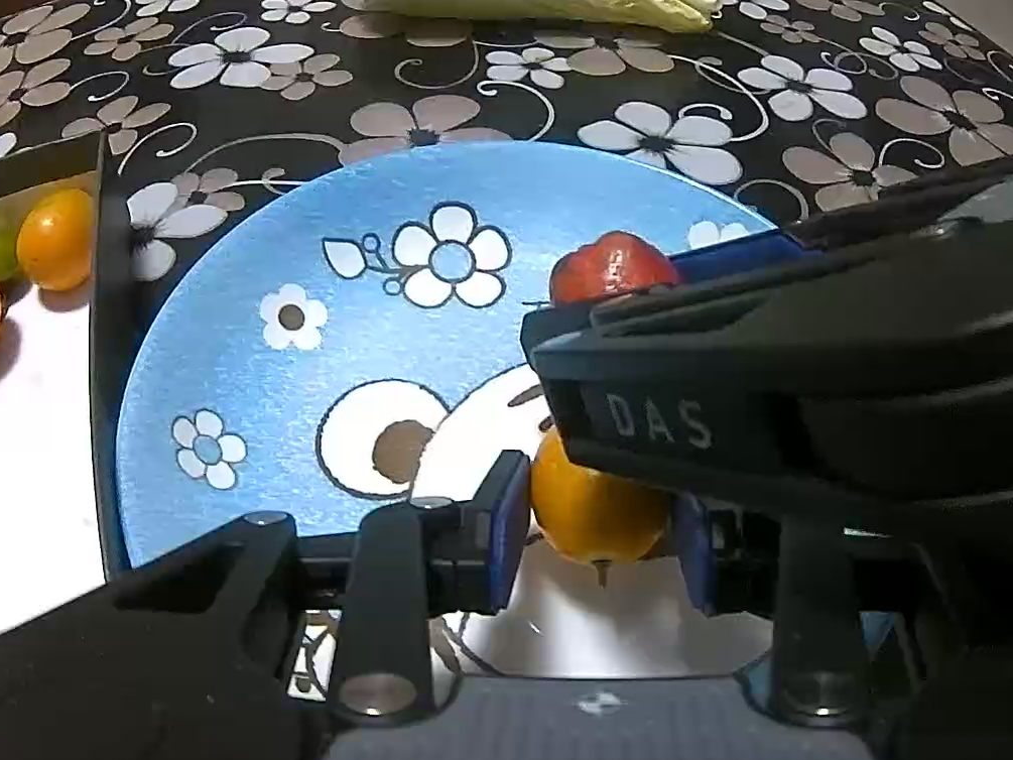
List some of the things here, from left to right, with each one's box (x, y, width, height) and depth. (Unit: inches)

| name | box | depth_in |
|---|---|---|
| orange cherry tomato | [16, 187, 78, 104] | 8.0 |
| blue plate | [117, 143, 653, 423] | 8.7 |
| red cherry tomato | [549, 231, 131, 72] | 6.9 |

